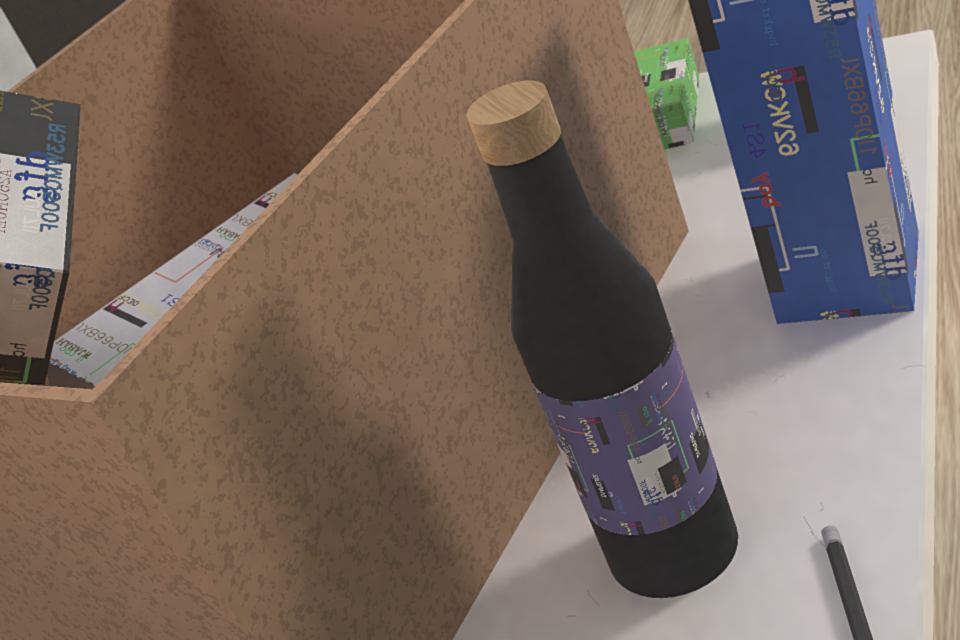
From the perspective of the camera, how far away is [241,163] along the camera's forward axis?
0.88m

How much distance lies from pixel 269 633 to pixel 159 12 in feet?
1.55

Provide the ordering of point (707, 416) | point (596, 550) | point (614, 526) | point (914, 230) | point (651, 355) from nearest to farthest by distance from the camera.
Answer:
point (651, 355), point (614, 526), point (596, 550), point (707, 416), point (914, 230)

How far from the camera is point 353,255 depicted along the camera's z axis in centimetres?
51.8

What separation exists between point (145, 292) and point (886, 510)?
41.2 cm

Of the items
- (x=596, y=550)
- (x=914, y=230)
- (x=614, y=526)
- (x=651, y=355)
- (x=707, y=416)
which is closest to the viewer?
(x=651, y=355)

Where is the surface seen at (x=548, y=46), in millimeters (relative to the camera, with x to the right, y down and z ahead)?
(34, -136, 641)

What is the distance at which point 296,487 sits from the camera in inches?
19.38

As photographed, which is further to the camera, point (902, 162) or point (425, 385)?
point (902, 162)

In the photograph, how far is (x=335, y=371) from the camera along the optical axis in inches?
20.08

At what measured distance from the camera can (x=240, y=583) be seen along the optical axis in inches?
18.43

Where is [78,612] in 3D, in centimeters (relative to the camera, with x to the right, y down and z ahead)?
(-16.6, 12.1, 53.4)

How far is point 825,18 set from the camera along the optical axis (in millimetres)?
569

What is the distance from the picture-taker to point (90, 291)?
774 millimetres

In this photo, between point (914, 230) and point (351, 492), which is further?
point (914, 230)

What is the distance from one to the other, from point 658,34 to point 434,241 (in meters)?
2.17

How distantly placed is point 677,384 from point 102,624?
25.5cm

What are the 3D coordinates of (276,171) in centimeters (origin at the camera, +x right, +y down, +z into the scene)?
(-14.3, -10.5, 90.7)

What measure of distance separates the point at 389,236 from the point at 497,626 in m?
0.18

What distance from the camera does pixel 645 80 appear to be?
893 mm

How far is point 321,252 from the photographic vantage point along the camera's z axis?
1.646ft

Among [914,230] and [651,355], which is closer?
[651,355]

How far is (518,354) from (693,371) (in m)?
0.11
